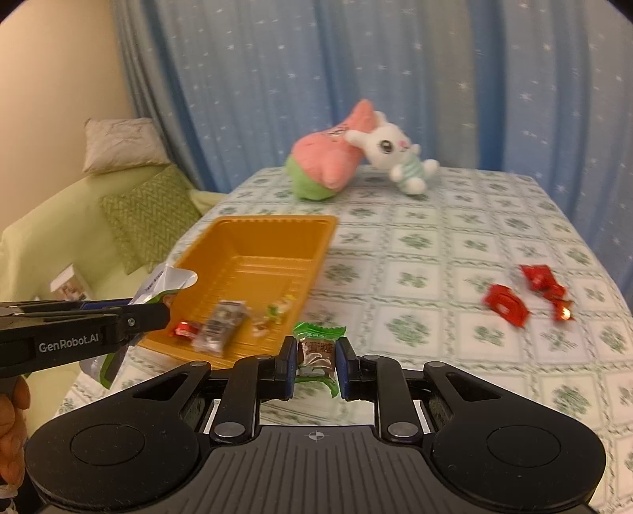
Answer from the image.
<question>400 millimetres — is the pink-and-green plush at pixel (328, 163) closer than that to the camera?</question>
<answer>no</answer>
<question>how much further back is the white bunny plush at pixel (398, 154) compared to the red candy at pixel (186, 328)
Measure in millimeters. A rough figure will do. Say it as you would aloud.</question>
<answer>one hundred seventy-eight millimetres</answer>
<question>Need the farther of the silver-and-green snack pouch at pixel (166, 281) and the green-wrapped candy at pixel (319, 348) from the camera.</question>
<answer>the silver-and-green snack pouch</answer>
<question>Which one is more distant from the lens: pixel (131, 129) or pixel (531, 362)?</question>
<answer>pixel (131, 129)</answer>
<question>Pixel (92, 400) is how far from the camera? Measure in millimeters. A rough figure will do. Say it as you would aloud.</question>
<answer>two hundred ninety-three millimetres</answer>
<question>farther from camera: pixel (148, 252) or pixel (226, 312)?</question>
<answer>pixel (148, 252)</answer>
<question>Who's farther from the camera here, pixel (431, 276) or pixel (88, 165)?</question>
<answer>pixel (88, 165)</answer>
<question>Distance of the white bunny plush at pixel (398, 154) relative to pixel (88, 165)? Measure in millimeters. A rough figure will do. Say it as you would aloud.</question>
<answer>one thousand two hundred sixty-nine millimetres</answer>
